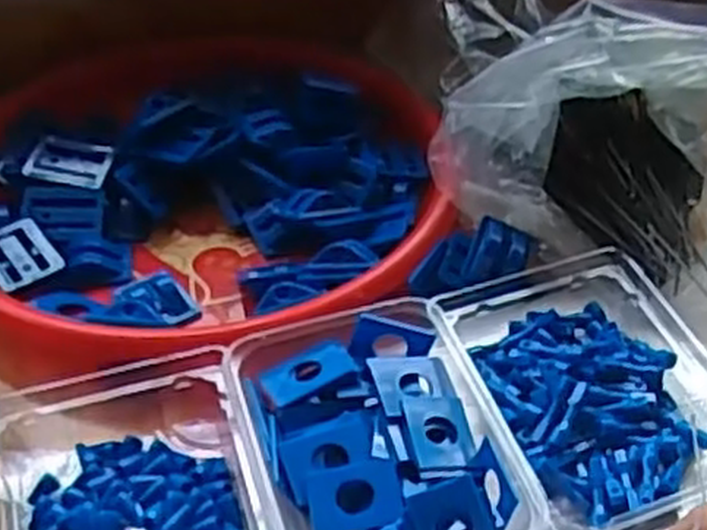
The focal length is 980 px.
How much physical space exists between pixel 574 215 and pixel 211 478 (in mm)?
255

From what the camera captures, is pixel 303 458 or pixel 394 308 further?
pixel 394 308

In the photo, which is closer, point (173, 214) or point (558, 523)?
point (558, 523)

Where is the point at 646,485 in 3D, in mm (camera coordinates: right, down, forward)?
(139, 105, 450)

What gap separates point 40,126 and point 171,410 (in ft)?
0.84

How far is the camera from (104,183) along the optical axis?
648 mm

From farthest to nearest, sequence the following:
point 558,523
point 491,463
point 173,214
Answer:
point 173,214, point 491,463, point 558,523

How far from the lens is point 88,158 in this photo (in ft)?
2.16

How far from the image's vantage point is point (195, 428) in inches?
20.69

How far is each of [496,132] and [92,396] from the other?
0.27 meters

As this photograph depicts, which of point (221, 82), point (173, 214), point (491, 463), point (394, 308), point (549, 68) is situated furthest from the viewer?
point (221, 82)

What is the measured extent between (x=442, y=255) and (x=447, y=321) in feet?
0.22

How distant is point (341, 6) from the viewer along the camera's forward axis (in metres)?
0.75

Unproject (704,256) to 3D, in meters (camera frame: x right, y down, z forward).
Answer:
(0.204, -0.006, 0.552)

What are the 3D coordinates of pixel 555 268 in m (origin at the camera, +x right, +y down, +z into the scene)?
(0.119, 0.002, 0.573)

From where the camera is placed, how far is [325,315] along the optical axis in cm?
52.9

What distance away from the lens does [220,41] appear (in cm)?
75.5

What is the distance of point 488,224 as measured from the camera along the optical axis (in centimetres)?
58.4

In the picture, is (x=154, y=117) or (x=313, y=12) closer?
(x=154, y=117)

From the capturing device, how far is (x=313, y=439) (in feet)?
1.55

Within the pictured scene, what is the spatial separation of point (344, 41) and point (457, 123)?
174 millimetres

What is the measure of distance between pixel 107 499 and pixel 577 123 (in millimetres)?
356

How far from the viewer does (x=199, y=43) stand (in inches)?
29.80
